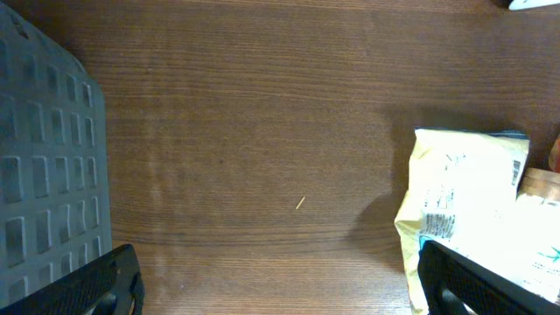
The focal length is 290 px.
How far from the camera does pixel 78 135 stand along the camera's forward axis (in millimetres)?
243

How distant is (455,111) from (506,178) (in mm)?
89

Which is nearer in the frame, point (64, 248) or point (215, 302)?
point (64, 248)

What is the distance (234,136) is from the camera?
0.315 metres

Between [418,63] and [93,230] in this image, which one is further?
[418,63]

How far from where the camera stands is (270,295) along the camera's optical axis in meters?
0.315

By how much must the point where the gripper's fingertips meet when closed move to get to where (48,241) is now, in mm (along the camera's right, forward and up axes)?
(-158, 97, -24)

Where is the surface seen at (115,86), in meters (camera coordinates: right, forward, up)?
(-0.182, 0.311, 0.079)

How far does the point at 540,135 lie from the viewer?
328mm

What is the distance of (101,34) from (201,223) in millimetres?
236

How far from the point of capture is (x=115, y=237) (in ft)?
1.015

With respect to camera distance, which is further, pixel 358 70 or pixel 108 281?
pixel 358 70

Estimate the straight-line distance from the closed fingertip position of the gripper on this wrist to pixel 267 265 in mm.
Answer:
236

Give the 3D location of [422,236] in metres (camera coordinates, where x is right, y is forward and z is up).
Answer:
(0.143, 0.287, -0.080)

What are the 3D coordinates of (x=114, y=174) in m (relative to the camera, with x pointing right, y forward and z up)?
(-0.183, 0.310, -0.018)

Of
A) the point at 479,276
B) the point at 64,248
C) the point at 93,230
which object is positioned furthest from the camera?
the point at 93,230

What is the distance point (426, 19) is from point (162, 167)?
1.127 ft

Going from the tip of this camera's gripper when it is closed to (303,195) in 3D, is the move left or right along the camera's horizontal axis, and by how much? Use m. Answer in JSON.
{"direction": "right", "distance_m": 0.026}

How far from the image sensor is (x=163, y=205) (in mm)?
312

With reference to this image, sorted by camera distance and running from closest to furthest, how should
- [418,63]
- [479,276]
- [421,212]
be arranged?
[479,276]
[421,212]
[418,63]

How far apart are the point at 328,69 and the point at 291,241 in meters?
0.198

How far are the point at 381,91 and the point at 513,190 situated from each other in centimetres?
16.8

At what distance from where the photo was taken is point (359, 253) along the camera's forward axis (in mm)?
319

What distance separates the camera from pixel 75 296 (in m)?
0.067

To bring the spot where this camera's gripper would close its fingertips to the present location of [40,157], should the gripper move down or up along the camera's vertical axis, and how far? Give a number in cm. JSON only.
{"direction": "up", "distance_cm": 3.4}

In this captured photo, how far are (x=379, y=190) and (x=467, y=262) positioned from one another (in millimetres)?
249

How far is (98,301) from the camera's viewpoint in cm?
7.6
